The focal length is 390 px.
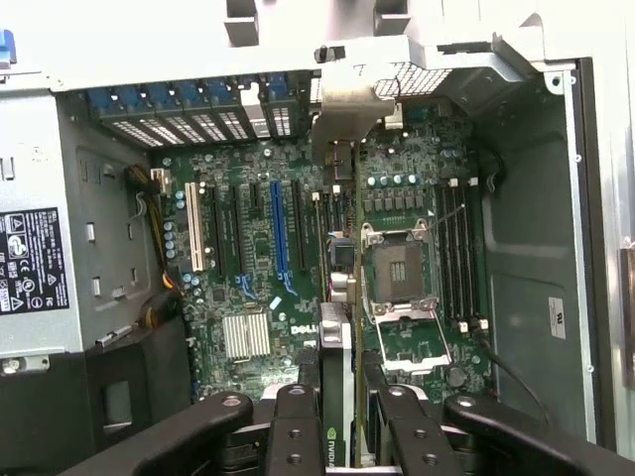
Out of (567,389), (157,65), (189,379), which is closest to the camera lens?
(157,65)

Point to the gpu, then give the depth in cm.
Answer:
(335,347), 13.4 cm

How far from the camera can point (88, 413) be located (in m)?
0.246

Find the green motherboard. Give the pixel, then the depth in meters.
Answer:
[257,249], 0.392 meters

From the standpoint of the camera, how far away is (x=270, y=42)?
15.89 inches

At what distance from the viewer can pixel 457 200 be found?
394 mm

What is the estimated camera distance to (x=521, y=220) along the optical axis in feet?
1.093

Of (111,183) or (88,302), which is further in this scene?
(111,183)

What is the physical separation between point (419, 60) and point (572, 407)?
262mm

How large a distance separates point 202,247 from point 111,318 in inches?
4.63

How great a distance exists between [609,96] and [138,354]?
0.360m

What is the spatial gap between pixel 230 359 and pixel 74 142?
0.783 feet

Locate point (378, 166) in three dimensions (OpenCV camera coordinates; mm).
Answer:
(63, -78, 394)

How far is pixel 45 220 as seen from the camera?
0.798 ft

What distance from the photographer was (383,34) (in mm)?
394

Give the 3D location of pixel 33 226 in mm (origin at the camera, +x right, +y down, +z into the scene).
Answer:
(-178, -10, 243)

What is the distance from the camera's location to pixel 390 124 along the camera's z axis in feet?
1.195

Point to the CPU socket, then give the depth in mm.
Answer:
(397,268), 395 mm

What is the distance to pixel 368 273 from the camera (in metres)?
0.395

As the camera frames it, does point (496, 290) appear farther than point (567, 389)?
Yes
